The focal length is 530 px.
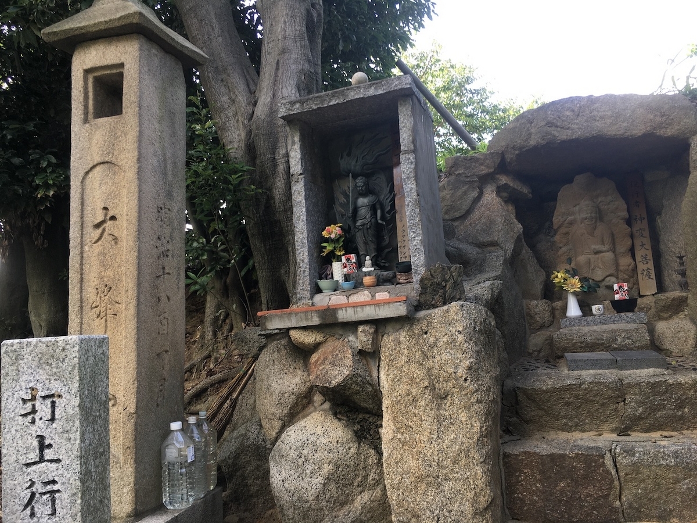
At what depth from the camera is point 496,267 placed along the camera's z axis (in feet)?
18.1

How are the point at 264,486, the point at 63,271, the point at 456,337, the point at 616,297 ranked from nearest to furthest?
the point at 456,337 → the point at 264,486 → the point at 616,297 → the point at 63,271

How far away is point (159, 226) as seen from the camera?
13.1 ft

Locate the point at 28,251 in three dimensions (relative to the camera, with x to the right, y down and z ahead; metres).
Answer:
(-4.24, -0.13, 7.05)

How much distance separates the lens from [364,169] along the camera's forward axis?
529 centimetres

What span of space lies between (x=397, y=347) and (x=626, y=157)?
401cm

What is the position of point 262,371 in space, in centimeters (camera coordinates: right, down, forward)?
(-69, 89, 430)

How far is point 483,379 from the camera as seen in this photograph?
134 inches

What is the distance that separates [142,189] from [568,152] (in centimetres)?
455

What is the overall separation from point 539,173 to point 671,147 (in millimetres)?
1393

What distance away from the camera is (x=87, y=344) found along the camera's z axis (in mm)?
2516

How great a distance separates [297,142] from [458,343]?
251 centimetres

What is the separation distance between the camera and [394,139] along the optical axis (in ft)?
17.0

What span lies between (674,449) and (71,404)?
3587 millimetres

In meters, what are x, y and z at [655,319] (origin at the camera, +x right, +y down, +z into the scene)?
(3.09, 0.59, 5.35)

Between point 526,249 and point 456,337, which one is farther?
point 526,249

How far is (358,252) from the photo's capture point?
511cm

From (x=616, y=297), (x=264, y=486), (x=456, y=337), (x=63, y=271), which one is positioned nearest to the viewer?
(x=456, y=337)

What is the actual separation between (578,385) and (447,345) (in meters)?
1.27

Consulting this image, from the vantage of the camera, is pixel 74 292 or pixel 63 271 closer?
pixel 74 292

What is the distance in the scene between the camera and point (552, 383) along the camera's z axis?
412cm

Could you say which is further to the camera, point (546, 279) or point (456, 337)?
point (546, 279)

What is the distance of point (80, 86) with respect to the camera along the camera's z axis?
13.5 feet
